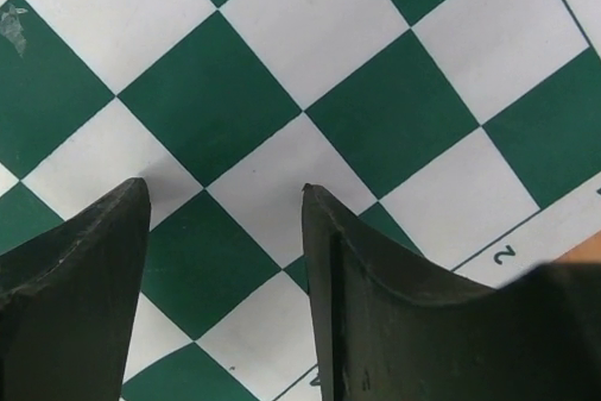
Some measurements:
How far left/right must the TCP travel to sit in line with the board near (233, 22) in millimetres? Roughly is fine. right: 3 millimetres
What forward distance along the gripper's axis separates the fingertips from the board near (233, 22) in millimetres? Roughly is fine. 26 millimetres
